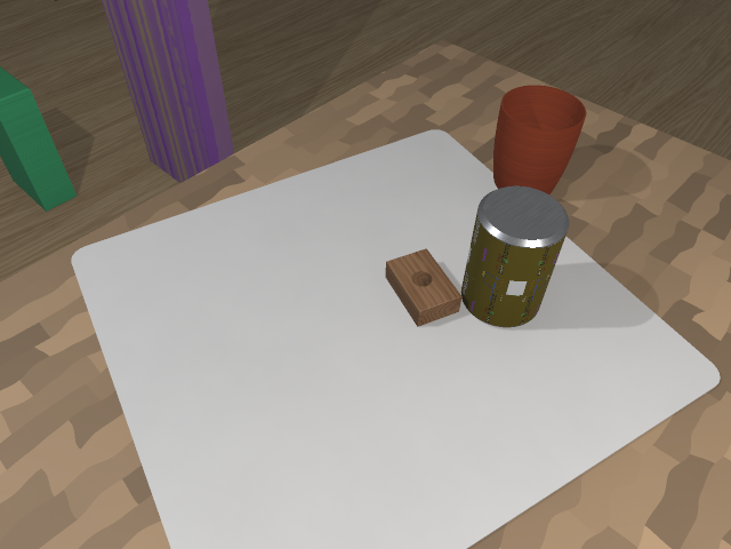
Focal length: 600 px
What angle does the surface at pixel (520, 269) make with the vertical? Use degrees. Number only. 0
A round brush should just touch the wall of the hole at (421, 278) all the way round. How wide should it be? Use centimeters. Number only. 1.9
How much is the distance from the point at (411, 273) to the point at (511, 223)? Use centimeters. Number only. 11.6
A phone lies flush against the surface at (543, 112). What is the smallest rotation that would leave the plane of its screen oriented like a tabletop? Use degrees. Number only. 88
